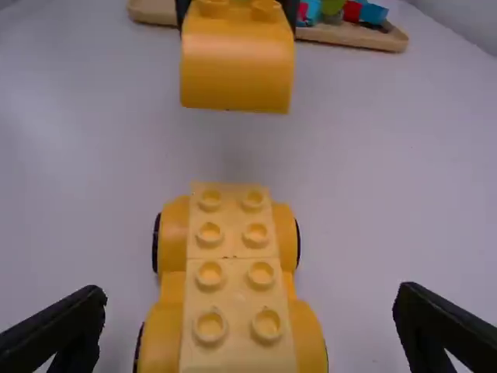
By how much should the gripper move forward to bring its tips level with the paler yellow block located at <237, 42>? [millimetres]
29 millimetres more.
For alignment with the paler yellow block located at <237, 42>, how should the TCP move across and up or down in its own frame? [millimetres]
The gripper should go 4 millimetres left and 73 millimetres up.
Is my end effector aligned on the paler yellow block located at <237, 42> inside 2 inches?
no
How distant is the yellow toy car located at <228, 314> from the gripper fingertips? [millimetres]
8 millimetres from the fingertips.
